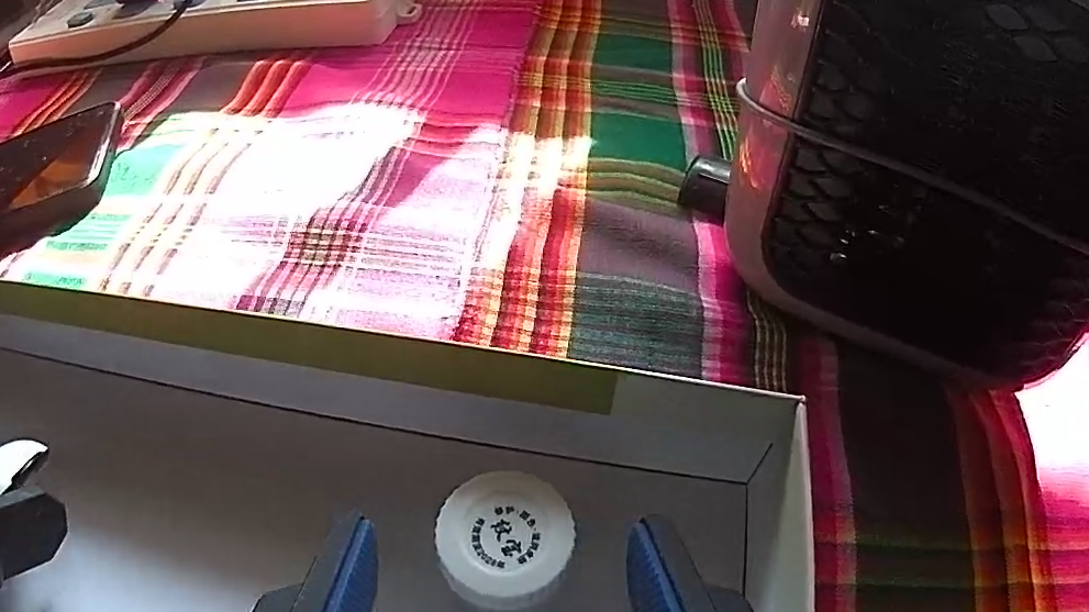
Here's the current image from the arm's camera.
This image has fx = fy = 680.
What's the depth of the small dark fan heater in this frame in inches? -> 4.3in.
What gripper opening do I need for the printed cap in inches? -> 1.0in.
